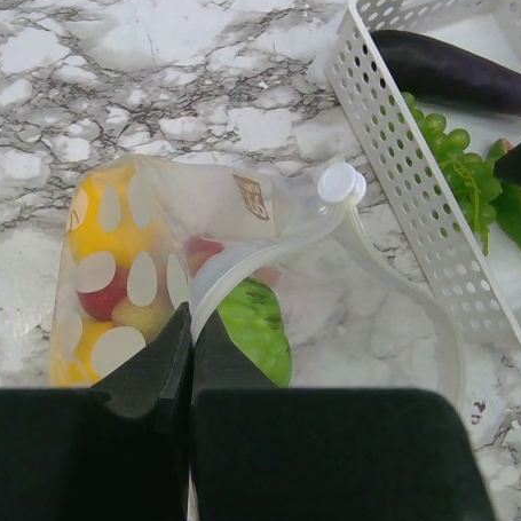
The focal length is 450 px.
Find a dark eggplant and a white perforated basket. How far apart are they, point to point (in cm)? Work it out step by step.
Dark eggplant: at (433, 70), depth ≈ 36.6 cm
White perforated basket: at (516, 21), depth ≈ 41.7 cm
Gap across the image ≈ 12.4 cm
Depth gap = 41.7 - 36.6 = 5.1 cm
Total distance = √(gap across the image² + depth gap²) = √(12.4² + 5.1²) = 13.4 cm
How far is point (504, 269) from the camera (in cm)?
39.0
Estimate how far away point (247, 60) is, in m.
0.401
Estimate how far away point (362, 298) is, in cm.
37.3
